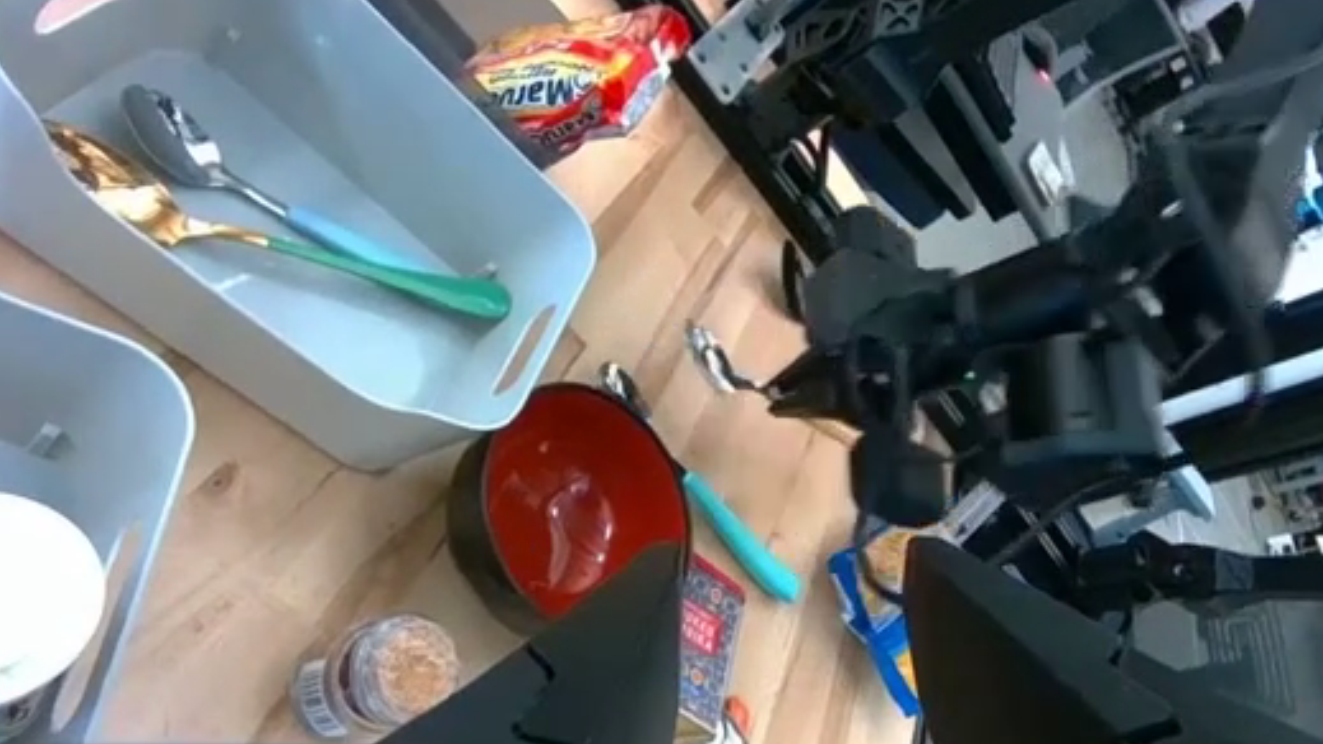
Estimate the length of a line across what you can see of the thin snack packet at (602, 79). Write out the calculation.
Real span ≈ 8.9 cm
Edges: (493, 98), (669, 68)
Span in the image = √((669 - 493)² + (98 - 68)²) = 179 px
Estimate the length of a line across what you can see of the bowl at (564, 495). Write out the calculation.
Real span ≈ 10.7 cm
Edges: (449, 547), (666, 453)
Span in the image = √((666 - 449)² + (547 - 453)²) = 236 px
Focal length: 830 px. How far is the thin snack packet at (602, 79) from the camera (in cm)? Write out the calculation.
Depth = focal length · real span / span in the image = 830 · 8.9 / 179 = 41.3 cm
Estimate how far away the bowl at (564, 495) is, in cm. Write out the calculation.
Depth = focal length · real span / span in the image = 830 · 10.7 / 236 = 37.6 cm
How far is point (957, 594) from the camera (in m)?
0.087
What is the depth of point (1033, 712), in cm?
7.1
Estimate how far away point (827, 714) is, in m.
0.525
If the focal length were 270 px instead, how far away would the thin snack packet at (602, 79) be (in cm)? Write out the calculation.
Depth = focal length · real span / span in the image = 270 · 8.9 / 179 = 13.4 cm
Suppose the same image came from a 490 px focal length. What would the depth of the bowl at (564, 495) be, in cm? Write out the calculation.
Depth = focal length · real span / span in the image = 490 · 10.7 / 236 = 22.2 cm
